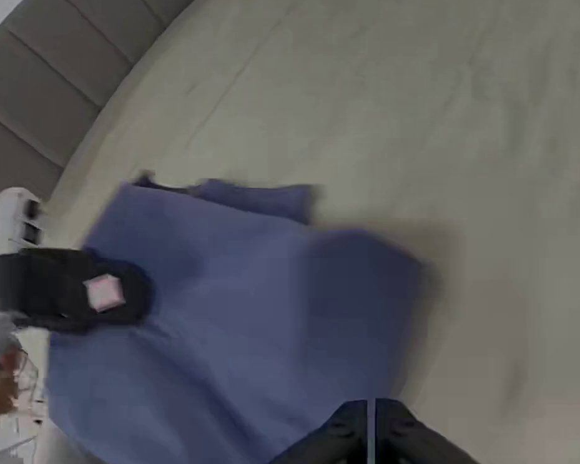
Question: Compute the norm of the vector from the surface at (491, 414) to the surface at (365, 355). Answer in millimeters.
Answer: roughly 66 mm

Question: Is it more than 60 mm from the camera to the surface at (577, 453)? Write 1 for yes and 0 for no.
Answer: 1

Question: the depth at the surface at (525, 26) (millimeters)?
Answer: The surface at (525, 26) sits about 208 mm away.

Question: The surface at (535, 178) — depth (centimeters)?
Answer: 15.8 cm from the camera.

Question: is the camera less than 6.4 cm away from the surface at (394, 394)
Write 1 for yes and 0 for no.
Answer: 0

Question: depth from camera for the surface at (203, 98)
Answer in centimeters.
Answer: 41.3 cm, roughly.

